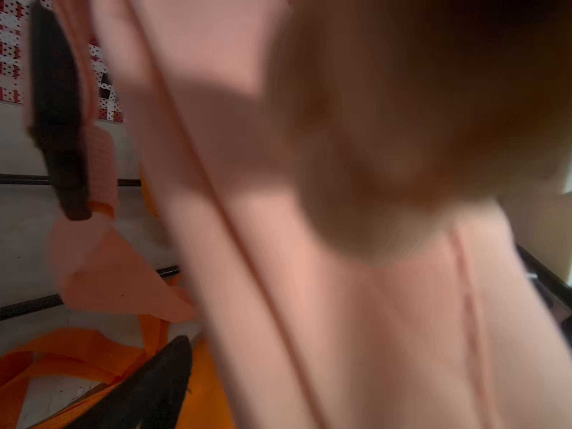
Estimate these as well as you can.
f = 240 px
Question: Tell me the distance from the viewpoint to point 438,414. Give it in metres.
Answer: 0.058 metres

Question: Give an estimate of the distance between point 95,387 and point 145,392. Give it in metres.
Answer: 0.290 metres

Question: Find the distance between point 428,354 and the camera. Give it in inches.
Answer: 2.4 inches

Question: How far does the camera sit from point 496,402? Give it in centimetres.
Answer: 5.7 centimetres

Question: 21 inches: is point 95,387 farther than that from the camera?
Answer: no

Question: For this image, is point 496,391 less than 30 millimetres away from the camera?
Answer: no

